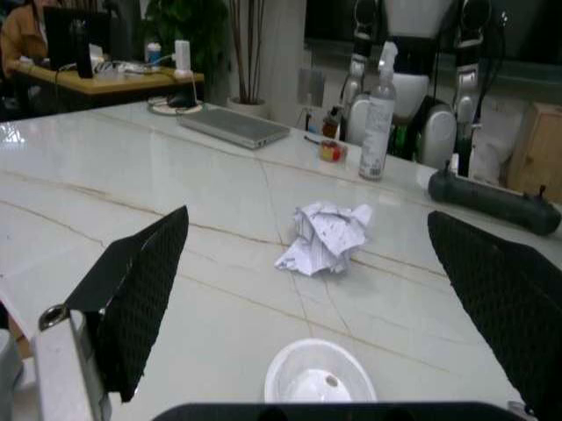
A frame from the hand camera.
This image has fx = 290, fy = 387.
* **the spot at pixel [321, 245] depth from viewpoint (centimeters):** 38.0
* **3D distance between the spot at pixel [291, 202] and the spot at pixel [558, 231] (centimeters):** 48.5
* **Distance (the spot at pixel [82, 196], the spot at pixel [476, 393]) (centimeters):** 60.6
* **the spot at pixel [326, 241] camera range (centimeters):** 37.0
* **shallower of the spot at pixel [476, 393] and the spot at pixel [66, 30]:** spot at pixel [476, 393]
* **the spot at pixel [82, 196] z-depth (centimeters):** 50.3
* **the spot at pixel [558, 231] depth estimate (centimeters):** 50.8
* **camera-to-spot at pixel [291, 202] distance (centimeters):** 53.6
